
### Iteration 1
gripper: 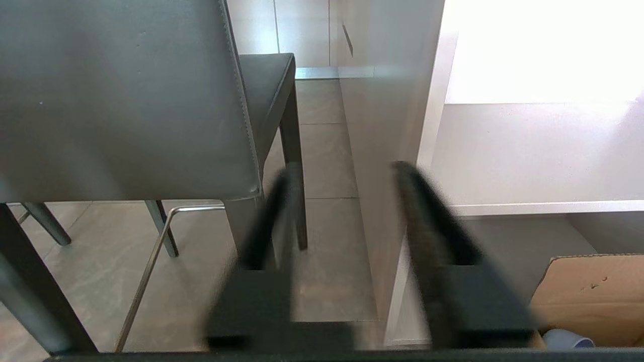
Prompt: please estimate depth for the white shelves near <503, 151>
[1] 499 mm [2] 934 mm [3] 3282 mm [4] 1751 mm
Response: 1

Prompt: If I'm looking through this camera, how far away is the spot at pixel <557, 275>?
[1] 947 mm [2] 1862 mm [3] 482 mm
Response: 3

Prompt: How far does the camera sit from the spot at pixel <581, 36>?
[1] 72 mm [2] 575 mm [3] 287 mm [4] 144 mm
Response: 2

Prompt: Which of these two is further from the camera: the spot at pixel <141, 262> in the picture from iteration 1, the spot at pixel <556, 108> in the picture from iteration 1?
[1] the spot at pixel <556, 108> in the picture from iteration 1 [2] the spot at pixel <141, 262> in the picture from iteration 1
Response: 2

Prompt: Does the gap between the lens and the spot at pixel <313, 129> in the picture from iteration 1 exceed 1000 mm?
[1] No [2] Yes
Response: 2


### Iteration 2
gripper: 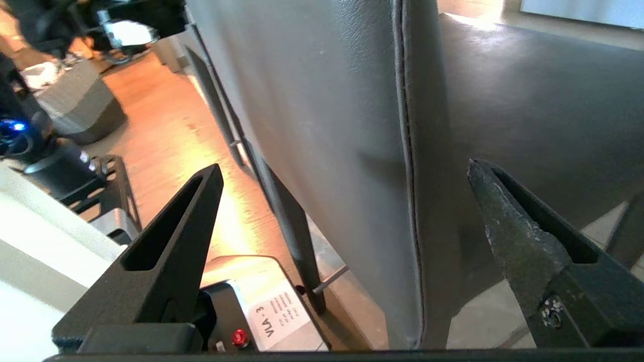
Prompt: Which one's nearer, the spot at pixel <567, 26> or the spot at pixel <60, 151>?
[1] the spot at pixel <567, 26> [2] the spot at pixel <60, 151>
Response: 2

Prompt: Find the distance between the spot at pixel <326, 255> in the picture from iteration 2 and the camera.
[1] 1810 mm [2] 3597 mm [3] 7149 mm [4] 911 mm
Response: 4

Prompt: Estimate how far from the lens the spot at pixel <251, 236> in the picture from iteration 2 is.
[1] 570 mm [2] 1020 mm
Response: 2

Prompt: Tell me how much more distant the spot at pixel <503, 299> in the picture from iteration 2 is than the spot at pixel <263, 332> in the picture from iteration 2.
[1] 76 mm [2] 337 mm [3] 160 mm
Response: 3

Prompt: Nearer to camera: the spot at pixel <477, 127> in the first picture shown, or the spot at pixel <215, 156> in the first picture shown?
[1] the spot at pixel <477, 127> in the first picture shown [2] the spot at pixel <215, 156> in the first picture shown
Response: 2

